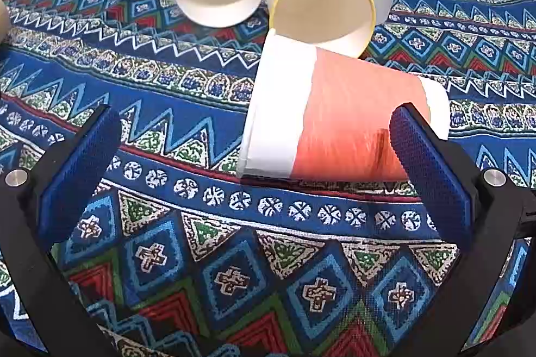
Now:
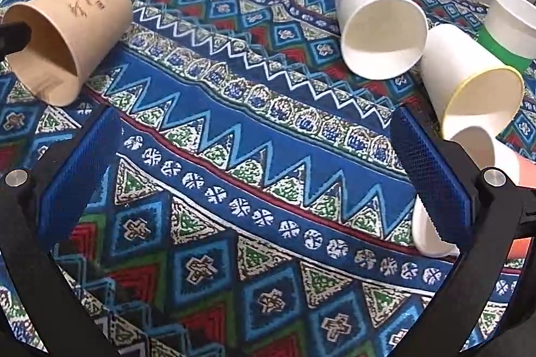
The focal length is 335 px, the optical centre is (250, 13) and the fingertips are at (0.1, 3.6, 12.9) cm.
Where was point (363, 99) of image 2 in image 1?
[206, 45]
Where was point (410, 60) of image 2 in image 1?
[254, 0]
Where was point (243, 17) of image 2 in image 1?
[107, 2]
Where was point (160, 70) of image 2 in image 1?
[31, 56]
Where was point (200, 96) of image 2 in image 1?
[57, 68]
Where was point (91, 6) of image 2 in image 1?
out of view
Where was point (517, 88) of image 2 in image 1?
out of view
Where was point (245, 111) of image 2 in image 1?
[91, 72]
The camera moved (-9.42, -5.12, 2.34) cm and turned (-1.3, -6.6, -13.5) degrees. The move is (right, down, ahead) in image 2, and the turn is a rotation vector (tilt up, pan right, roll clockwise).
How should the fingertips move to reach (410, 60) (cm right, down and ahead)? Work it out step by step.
In image 1: (254, 0)
Lens distortion: too large to triangulate
Estimated depth ≈ 25.9 cm
Right of the camera ≈ 13.5 cm
Down from the camera ≈ 4.0 cm
From the fingertips = (right, down, depth) - fingertips = (13.5, 4.0, 25.9) - (0.1, 3.6, 12.9) = (13.4, 0.4, 13.0) cm
Between the fingers? no
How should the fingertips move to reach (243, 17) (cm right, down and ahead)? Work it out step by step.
In image 1: (107, 2)
Lens distortion: too large to triangulate
Estimated depth ≈ 31.3 cm
Right of the camera = (x - centre x) · depth / focal length = (243 - 250) · 31.3 / 335 = -0.7 cm
Down from the camera = (y - centre y) · depth / focal length = (17 - 13) · 31.3 / 335 = 0.4 cm
From the fingertips = (right, down, depth) - fingertips = (-0.7, 0.4, 31.3) - (0.1, 3.6, 12.9) = (-0.8, -3.2, 18.4) cm
Between the fingers? no
